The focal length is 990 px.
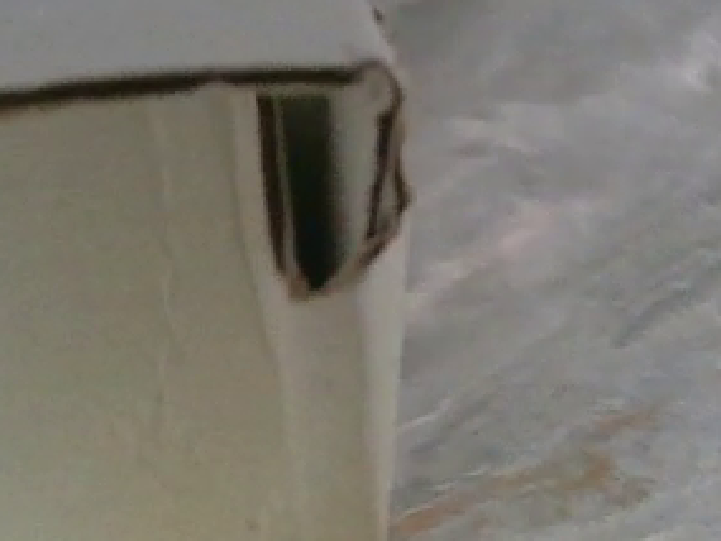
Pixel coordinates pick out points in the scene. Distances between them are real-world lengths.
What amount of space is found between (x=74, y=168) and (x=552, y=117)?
0.047 m

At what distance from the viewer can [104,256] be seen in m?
0.088

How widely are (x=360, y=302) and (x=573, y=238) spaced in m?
0.025

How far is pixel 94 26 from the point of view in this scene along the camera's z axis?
0.080 m

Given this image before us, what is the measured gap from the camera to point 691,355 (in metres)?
0.116

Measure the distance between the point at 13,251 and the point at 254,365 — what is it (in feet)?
0.084

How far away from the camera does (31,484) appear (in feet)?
0.331

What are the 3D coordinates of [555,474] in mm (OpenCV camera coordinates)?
(23, 25, 120)

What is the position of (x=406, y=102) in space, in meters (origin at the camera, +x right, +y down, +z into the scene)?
(0.004, -0.016, 0.096)

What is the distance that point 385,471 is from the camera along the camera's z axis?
114 mm

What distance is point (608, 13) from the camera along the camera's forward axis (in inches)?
3.79

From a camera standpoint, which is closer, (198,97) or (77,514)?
(198,97)

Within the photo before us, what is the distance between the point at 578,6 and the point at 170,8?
39mm

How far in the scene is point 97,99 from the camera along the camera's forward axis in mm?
81

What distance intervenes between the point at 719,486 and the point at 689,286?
30mm

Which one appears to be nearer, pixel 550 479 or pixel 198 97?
pixel 198 97

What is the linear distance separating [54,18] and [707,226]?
0.071 metres

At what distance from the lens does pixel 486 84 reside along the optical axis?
0.097 m

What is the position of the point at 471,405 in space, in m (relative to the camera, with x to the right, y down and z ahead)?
(0.013, 0.015, 0.114)

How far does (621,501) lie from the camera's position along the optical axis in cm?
12.4
